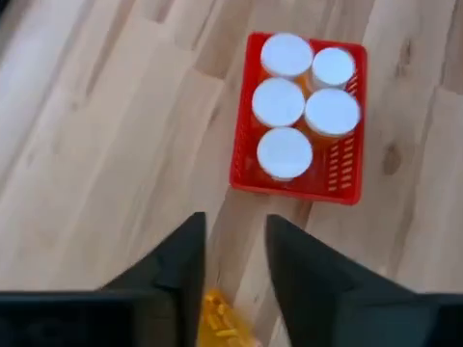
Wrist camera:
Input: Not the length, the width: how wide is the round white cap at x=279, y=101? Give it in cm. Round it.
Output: 4 cm.
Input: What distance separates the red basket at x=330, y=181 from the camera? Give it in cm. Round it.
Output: 31 cm.
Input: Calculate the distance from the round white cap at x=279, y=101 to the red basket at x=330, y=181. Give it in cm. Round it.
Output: 10 cm.
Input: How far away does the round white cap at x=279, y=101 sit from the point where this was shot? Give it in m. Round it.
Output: 0.27 m.
